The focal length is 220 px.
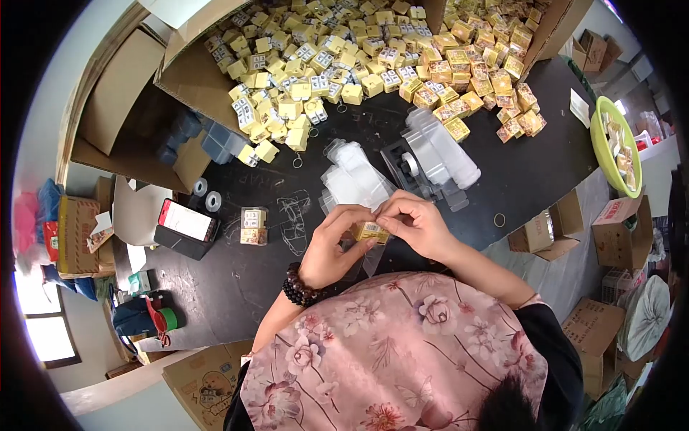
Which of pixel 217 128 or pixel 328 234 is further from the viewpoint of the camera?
pixel 217 128

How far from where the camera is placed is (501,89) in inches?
14.09

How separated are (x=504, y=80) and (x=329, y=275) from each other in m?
0.557

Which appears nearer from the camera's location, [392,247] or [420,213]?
[420,213]

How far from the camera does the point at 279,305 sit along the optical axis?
315 millimetres

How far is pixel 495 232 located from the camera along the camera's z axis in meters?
0.422

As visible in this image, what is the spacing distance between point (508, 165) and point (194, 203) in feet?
2.637

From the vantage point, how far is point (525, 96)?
0.345 m

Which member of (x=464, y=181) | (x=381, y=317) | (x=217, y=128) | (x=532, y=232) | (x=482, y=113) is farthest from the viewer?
(x=532, y=232)

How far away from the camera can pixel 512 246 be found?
89.2 centimetres

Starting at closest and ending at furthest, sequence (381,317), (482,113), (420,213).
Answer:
(381,317) → (420,213) → (482,113)

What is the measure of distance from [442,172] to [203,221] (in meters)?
0.595

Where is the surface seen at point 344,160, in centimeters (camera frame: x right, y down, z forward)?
(-1.1, -12.5, 45.3)

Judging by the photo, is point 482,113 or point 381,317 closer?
point 381,317

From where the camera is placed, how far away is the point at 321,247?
291 mm

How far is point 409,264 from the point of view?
463 mm

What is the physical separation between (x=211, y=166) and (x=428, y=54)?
0.687 m

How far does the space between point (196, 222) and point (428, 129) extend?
614 millimetres

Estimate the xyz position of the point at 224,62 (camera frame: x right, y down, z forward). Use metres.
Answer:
(-0.343, -0.432, 0.413)

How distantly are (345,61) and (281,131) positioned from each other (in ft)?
0.788

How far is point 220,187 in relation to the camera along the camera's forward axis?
1.829 feet

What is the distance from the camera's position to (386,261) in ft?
1.504

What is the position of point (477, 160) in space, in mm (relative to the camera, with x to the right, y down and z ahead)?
(303, -142, 446)
